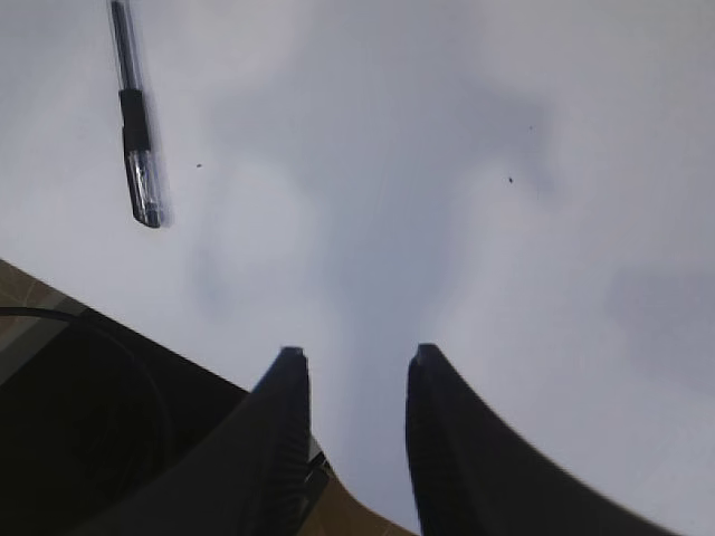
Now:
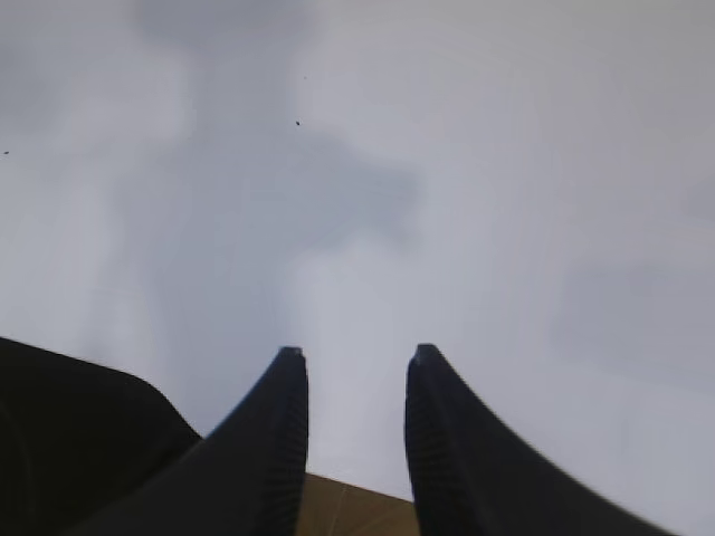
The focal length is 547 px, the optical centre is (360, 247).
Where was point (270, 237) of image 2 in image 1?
[447, 307]
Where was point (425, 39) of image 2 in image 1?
[685, 106]
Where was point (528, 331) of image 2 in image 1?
out of view
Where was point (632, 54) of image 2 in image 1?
out of view
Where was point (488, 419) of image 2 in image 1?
on the gripper
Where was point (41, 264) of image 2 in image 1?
[212, 288]
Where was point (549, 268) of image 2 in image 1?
out of view
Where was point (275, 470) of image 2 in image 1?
on the gripper
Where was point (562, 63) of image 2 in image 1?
out of view
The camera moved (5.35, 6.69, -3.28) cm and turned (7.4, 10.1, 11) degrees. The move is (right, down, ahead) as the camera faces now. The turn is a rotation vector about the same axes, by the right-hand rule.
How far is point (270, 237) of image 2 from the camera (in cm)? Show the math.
In image 1: (447, 307)
Lens distortion: small
Without the rotation = (447, 307) rotated by (-7.4, -10.1, -11) degrees = (368, 370)
Disparity in y = 370 - 237 = 133 px
Pixels from centre = 370 - 247 = 123 px
Depth = (focal length * move down - pixels from centre * move ahead) / disparity = (547 * 6.69 - 123 * (-3.28)) / 133 = (3659.43 - (-403.44)) / 133 = 4062.87 / 133 = 30.5 cm
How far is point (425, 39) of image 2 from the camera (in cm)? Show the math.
In image 1: (685, 106)
Lens distortion: small
Without the rotation = (685, 106) rotated by (-7.4, -10.1, -11) degrees = (537, 143)
Disparity in x = 537 - 425 = 112 px
Pixels from centre = 537 - 360 = 177 px
Depth = (focal length * move right - pixels from centre * move ahead) / disparity = (547 * 5.35 - 177 * (-3.28)) / 112 = (2926.45 - (-580.56)) / 112 = 3507.01 / 112 = 31.3 cm
